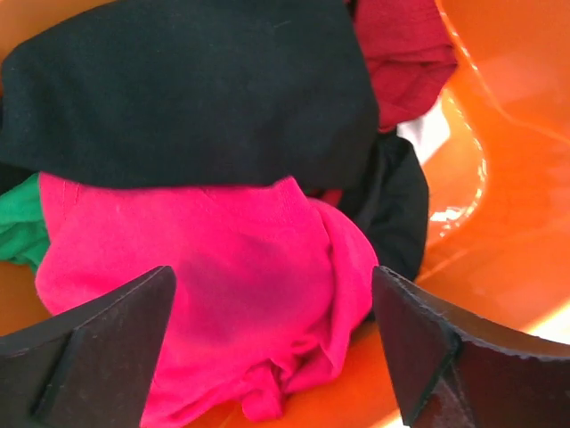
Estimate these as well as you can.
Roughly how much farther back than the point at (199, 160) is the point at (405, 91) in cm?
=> 7.8 centimeters
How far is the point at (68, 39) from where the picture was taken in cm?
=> 16.1 centimeters
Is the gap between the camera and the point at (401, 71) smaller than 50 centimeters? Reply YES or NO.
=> YES
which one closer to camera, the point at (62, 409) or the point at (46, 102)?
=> The point at (62, 409)
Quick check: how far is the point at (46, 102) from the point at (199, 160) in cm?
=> 7.0 centimeters
